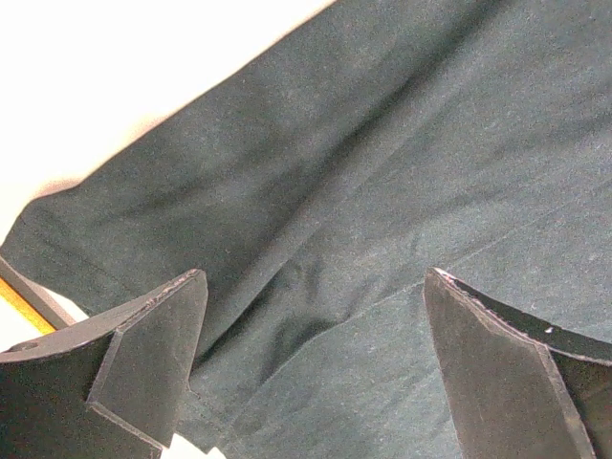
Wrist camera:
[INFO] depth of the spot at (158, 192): 19 centimetres
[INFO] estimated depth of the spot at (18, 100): 18 centimetres
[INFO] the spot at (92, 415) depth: 7 centimetres
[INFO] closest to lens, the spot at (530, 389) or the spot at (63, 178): the spot at (530, 389)
